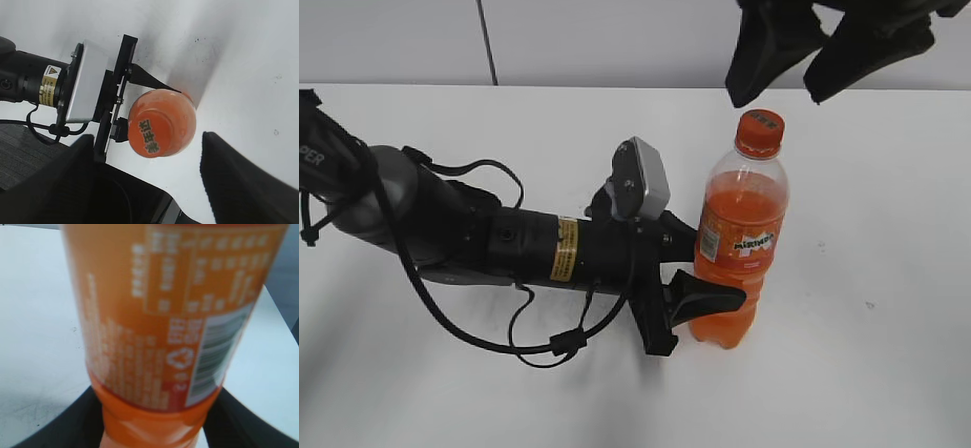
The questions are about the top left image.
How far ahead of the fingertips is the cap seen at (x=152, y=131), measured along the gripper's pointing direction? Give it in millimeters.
25 mm

